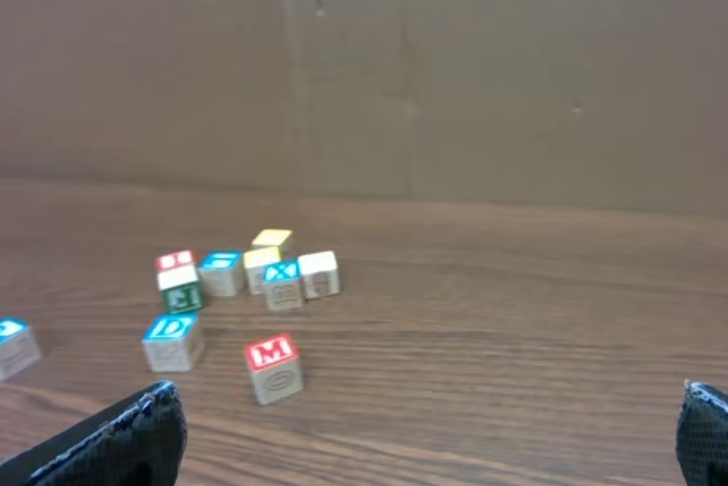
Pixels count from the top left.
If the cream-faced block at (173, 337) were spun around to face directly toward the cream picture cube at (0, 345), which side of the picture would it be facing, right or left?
left

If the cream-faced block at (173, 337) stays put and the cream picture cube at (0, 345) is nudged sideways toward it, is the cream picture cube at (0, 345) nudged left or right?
right

